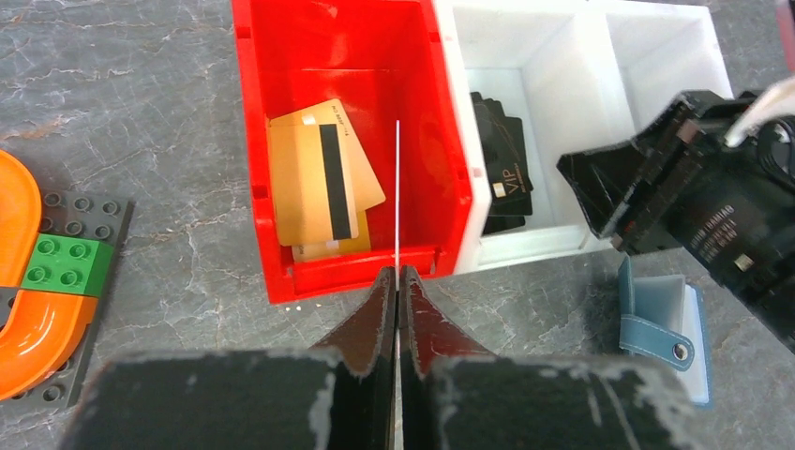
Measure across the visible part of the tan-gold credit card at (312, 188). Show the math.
Actual span ≈ 8.1 cm
Endpoints: (304, 125), (319, 241)
Span in pixels = √((319 - 304)² + (241 - 125)²) = 117 px
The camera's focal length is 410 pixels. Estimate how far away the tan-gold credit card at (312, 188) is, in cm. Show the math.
Distance from the camera = focal length · actual span / span in pixels = 410 · 8.1 / 117 = 28.4 cm
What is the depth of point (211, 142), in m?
0.295
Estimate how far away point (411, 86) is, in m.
0.283
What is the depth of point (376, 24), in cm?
27.8
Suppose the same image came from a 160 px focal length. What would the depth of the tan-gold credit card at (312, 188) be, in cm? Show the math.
Distance from the camera = focal length · actual span / span in pixels = 160 · 8.1 / 117 = 11.1 cm
